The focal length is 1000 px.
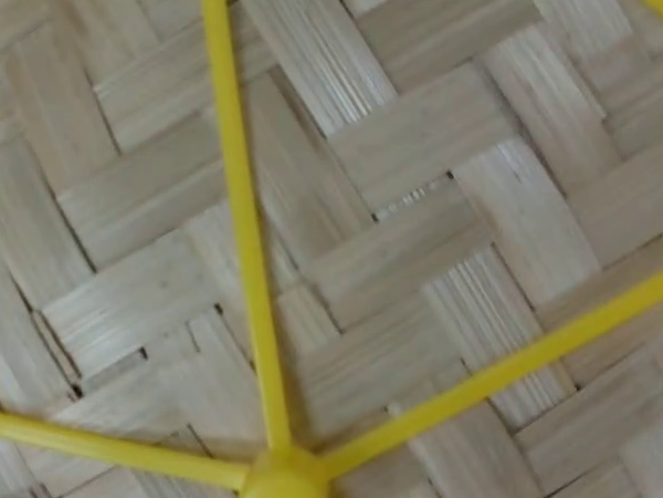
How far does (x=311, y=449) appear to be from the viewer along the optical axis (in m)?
0.17

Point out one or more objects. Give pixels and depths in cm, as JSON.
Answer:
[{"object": "lid", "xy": [325, 275], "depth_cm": 17.3}]

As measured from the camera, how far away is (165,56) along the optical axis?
0.18 m

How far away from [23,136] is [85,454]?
0.06m

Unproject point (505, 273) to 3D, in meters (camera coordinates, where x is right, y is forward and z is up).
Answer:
(0.030, 0.173, -0.004)

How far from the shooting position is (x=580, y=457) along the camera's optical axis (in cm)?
17.4

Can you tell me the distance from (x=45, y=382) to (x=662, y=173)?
0.373 ft

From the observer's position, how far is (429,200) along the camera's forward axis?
0.17m

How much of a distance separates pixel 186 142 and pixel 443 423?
66 millimetres

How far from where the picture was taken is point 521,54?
0.18 m

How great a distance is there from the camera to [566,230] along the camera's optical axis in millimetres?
174

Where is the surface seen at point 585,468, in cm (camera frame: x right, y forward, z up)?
(4.4, 17.5, -3.8)

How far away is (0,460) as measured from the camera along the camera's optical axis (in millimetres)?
179

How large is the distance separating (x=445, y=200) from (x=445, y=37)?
2.8 centimetres

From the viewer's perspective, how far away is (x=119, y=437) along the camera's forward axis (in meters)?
0.17
